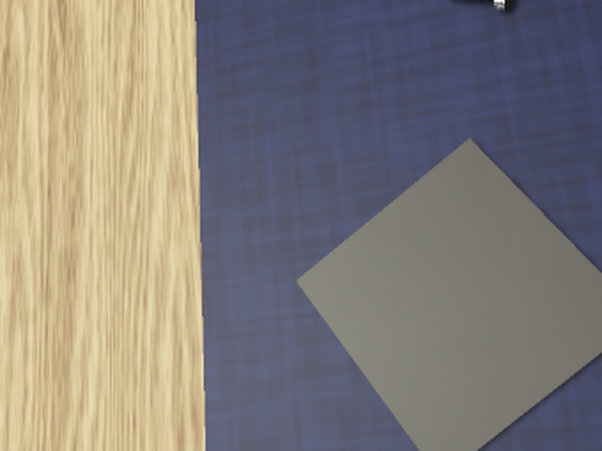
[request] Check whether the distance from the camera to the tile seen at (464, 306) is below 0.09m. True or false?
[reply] false
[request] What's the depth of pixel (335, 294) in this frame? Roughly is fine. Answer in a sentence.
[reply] In camera coordinates, pixel (335, 294) has a depth of 0.19m.
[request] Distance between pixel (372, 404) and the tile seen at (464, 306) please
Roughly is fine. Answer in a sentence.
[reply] The distance from pixel (372, 404) to the tile seen at (464, 306) is 0.04m.
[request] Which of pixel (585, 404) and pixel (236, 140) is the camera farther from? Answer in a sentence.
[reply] Of the two, pixel (585, 404) and pixel (236, 140), the farther is pixel (236, 140).
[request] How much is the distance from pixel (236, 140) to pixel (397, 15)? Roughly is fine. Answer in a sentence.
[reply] As the crow flies, pixel (236, 140) to pixel (397, 15) is 0.06m.
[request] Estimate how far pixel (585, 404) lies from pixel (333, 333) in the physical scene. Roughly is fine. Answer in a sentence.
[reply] distance from pixel (333, 333) to pixel (585, 404) is roughly 0.07m
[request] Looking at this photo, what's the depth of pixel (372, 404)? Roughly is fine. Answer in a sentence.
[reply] The range from the camera to pixel (372, 404) is 0.19m.
